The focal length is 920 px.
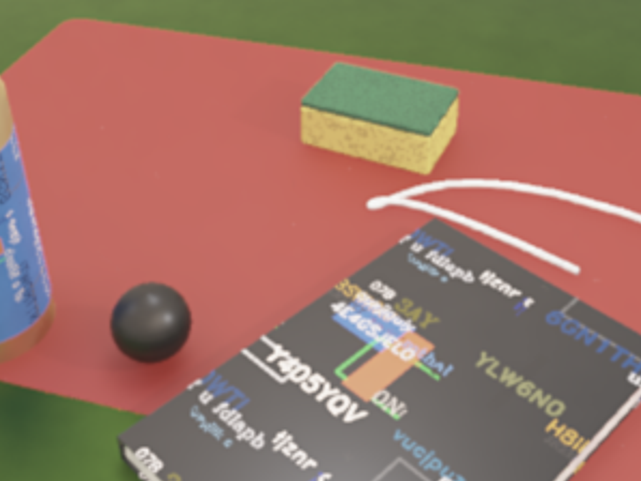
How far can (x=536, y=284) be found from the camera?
524 millimetres

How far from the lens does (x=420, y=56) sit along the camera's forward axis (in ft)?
2.510

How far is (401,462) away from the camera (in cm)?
43.3

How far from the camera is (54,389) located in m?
0.489

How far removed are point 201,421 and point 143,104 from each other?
0.329 metres

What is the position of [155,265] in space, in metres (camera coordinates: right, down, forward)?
(-0.100, 0.014, 0.563)

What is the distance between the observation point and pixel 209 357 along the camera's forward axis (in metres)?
0.505

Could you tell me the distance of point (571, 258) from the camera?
0.566m

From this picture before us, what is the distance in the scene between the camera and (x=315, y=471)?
43.0 cm

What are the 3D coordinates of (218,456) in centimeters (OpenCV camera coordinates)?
(-4.7, 9.9, 43.6)

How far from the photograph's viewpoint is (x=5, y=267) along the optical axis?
47.0cm

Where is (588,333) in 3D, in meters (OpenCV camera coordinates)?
(0.143, 0.049, 0.495)

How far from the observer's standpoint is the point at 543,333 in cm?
49.5
